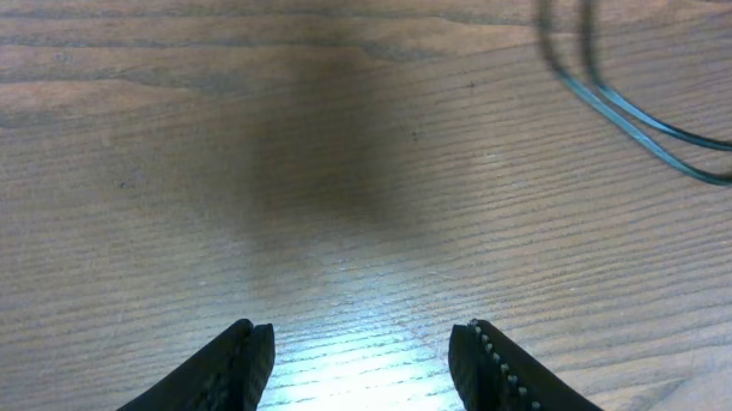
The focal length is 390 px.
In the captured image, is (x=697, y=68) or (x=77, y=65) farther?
(x=697, y=68)

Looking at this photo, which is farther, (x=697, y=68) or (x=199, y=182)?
(x=697, y=68)

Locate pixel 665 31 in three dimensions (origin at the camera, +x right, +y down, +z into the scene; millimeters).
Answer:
(158, -92, 204)

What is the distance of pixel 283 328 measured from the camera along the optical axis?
17.4 cm

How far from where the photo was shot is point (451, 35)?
19.1 cm

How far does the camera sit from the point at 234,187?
0.578ft

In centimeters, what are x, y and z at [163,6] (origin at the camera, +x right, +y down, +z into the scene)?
(-9.4, -9.2, 17.8)

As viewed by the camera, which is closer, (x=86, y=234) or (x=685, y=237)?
(x=86, y=234)

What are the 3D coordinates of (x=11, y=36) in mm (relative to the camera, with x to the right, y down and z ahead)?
(-157, -75, 170)

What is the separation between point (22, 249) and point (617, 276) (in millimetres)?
276

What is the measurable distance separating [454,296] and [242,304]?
97mm

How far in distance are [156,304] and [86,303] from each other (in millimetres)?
29

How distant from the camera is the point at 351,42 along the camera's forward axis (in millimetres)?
186

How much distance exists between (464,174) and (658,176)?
0.10m

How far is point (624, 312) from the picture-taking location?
7.57 inches

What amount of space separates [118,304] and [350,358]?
105 mm

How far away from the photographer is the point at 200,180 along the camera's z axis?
17.5 centimetres

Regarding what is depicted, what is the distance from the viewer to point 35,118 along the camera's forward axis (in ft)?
0.55

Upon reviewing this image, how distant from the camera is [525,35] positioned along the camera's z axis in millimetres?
196

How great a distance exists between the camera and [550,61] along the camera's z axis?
196mm

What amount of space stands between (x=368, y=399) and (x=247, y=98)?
0.15 meters
